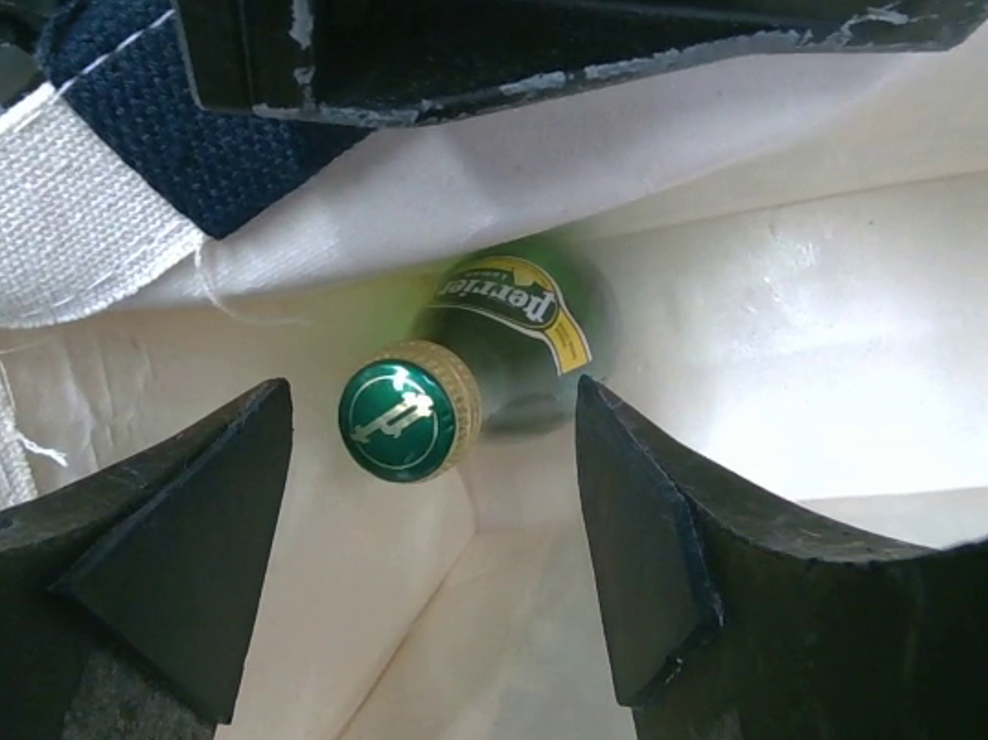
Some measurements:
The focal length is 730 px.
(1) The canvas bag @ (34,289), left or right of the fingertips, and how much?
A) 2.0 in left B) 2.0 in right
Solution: A)
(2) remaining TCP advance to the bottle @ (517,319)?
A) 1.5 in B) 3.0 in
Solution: A)
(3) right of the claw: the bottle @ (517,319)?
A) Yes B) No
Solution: A)
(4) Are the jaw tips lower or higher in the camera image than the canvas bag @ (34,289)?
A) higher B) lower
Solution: B)
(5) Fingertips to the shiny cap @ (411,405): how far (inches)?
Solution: 0.3 in
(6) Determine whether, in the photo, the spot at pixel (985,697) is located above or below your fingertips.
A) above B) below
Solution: B)
